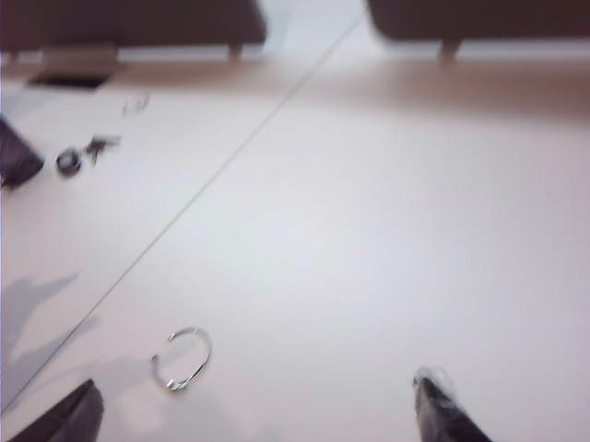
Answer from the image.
distance from camera to the point at x=539, y=30 (mm)	469
depth difference (the point at x=360, y=64 farther than the point at x=359, y=366) (mm)	308
est. distance the point at x=359, y=366 to the point at x=159, y=319 (mm)	204
closer to camera (the point at x=206, y=152 vs the point at x=484, y=247)	point at x=484, y=247
the point at x=159, y=319 camera range (mm)	406
the point at x=560, y=191 depth value (mm)	357
